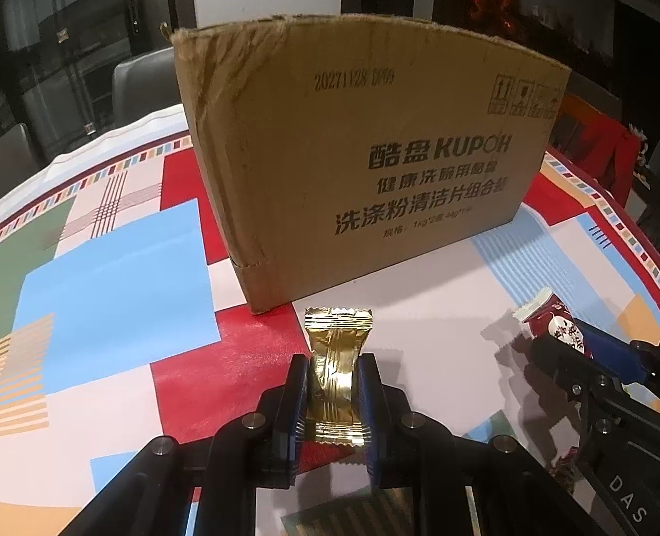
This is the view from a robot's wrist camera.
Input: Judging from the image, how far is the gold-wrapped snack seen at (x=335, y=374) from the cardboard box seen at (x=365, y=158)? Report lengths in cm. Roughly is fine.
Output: 9 cm
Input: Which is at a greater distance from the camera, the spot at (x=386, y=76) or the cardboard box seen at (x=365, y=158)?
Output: The cardboard box seen at (x=365, y=158)
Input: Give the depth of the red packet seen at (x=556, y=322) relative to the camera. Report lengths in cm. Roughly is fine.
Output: 12 cm
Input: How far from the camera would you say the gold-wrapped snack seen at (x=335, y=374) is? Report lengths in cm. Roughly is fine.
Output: 11 cm
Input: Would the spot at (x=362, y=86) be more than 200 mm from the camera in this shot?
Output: Nope
